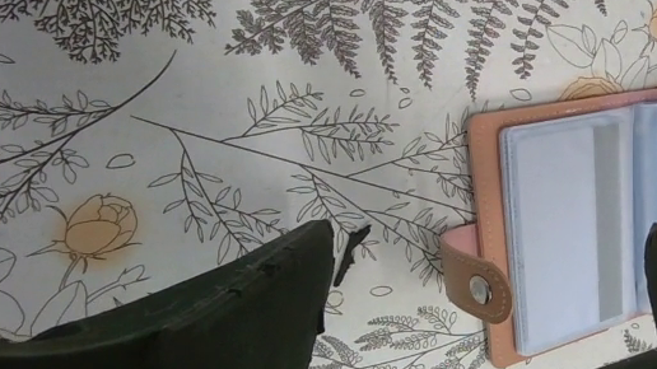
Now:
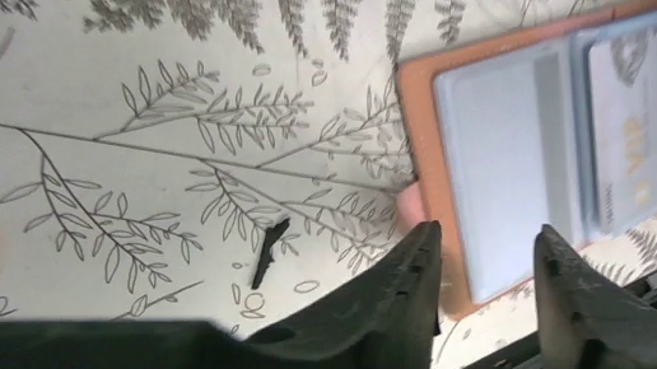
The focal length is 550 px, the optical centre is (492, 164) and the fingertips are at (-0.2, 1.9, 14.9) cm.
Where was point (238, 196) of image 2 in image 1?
[329, 201]
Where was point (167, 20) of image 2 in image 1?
[286, 48]
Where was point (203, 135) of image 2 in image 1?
[305, 145]
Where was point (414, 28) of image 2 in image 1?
[491, 63]
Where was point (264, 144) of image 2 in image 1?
[354, 156]
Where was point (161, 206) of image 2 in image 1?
[266, 203]
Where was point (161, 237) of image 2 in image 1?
[263, 229]
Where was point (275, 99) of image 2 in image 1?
[367, 118]
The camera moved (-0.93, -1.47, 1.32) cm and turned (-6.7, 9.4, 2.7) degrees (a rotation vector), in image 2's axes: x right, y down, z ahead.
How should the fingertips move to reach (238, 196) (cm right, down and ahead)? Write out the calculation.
Same point in image 1: (329, 201)
Lens distortion: small
Corrected for the turn = (329, 201) rotated by (6.7, -9.4, -2.7) degrees = (226, 147)
Parallax in y = 147 - 196 = -49 px
Pixels from centre = 147 - 164 = -17 px
Depth = (focal length * move down - pixels from centre * move ahead) / parallax = (550 * (-1.47) - (-17) * 1.32) / (-49) = (-808.5 - (-22.44)) / (-49) = -786.06 / (-49) = 16.0 cm
Right of the camera = (x - centre x) * depth / focal length = (238 - 492) * 16.0 / 550 = -7.4 cm
Down from the camera = (y - centre y) * depth / focal length = (196 - 164) * 16.0 / 550 = 0.9 cm
From the fingertips = (right, down, depth) - fingertips = (-7.4, 0.9, 16.0) - (-0.2, 1.9, 14.9) = (-7.2, -1.0, 1.1) cm
Would closing now pinch that exact spot? no
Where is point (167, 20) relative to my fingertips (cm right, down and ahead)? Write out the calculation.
Same point in image 1: (286, 48)
Lens distortion: small
Corrected for the turn = (286, 48) rotated by (6.7, -9.4, -2.7) degrees = (158, -21)
Parallax in y = -21 - 20 = -41 px
Pixels from centre = -21 - 164 = -185 px
Depth = (focal length * move down - pixels from centre * move ahead) / parallax = (550 * (-1.47) - (-185) * 1.32) / (-41) = (-808.5 - (-244.2)) / (-41) = -564.3 / (-41) = 13.8 cm
Right of the camera: about -8.3 cm
Down from the camera: about -3.7 cm
From the fingertips = (right, down, depth) - fingertips = (-8.3, -3.7, 13.8) - (-0.2, 1.9, 14.9) = (-8.1, -5.6, -1.1) cm
Would closing now pinch that exact spot? no
